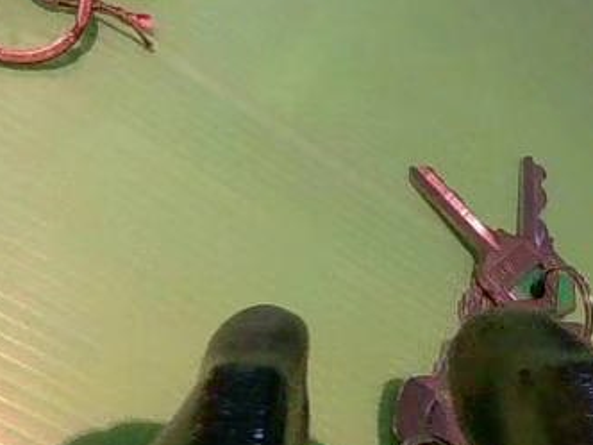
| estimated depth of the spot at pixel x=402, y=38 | 189 mm |
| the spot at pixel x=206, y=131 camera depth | 149 mm |
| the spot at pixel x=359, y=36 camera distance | 182 mm |
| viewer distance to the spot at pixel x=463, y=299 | 156 mm |
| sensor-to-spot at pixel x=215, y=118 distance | 151 mm |
